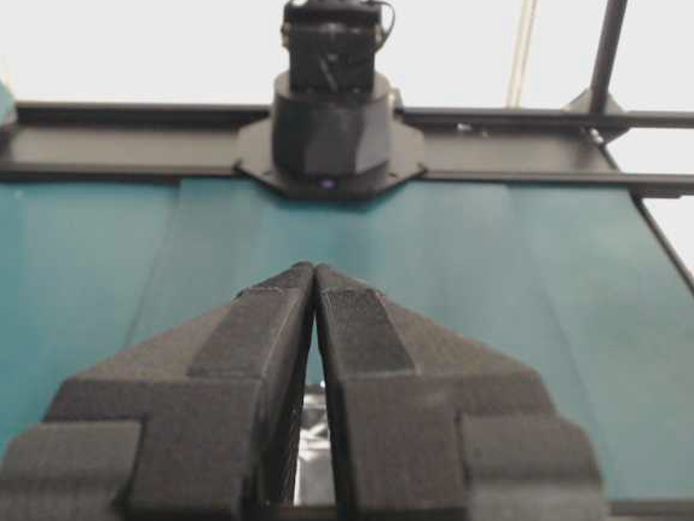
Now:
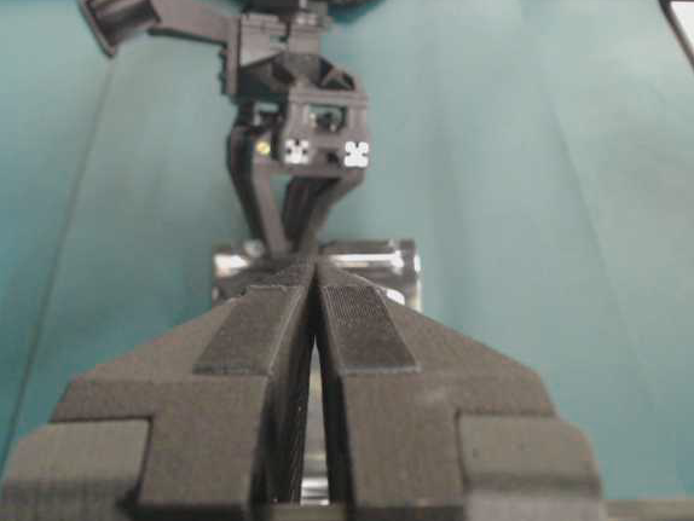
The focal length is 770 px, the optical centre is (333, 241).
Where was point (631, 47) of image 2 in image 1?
[608, 233]
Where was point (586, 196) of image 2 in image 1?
[572, 349]
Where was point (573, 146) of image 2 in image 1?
[560, 310]
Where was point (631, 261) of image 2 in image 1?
[614, 401]
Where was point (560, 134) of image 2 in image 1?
[547, 300]
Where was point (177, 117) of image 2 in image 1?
[216, 283]
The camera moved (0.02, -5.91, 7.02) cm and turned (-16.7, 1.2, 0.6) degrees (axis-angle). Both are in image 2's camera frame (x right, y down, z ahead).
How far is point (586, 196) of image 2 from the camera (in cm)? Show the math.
Match in image 1: (572, 349)
Lens distortion: small
Corrected for the turn = (572, 349) rotated by (16.7, -1.2, -0.6) degrees = (555, 121)
Disparity in y = 121 - 196 = -75 px
Pixels from centre = 121 - 241 = -120 px
Depth = (focal length * move down - pixels from centre * move ahead) / disparity = (770 * (-5.91) - (-120) * 7.02) / (-75) = (-4550.7 - (-842.4)) / (-75) = -3708.3 / (-75) = 49.4 cm
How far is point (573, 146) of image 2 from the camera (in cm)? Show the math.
Match in image 1: (560, 310)
Lens distortion: small
Corrected for the turn = (560, 310) rotated by (16.7, -1.2, -0.6) degrees = (546, 81)
Disparity in y = 81 - 146 = -65 px
Pixels from centre = 81 - 241 = -160 px
Depth = (focal length * move down - pixels from centre * move ahead) / disparity = (770 * (-5.91) - (-160) * 7.02) / (-65) = (-4550.7 - (-1123.2)) / (-65) = -3427.5 / (-65) = 52.7 cm
